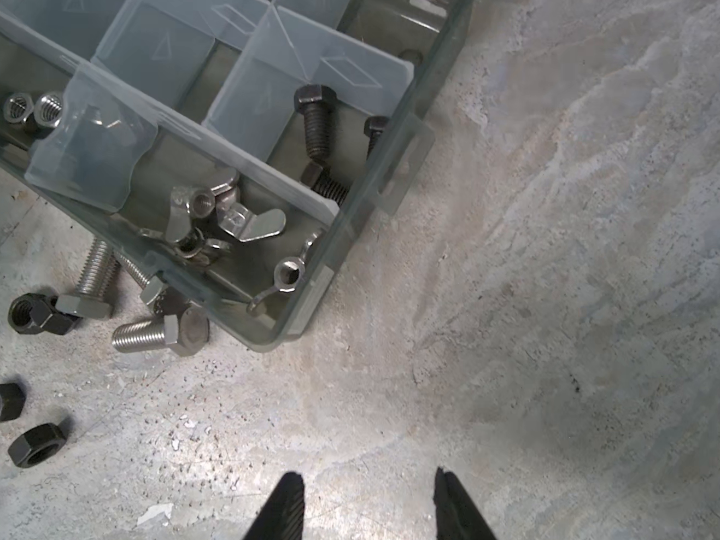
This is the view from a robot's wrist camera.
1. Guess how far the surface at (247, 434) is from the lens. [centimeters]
19.8 centimeters
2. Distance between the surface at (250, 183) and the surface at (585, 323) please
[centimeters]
19.4 centimeters
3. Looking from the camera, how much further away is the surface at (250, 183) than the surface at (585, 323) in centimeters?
3.7 centimeters
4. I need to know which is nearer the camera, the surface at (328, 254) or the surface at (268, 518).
the surface at (268, 518)
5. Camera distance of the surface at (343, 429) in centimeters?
19.1 centimeters
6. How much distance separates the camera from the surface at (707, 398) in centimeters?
16.8 centimeters
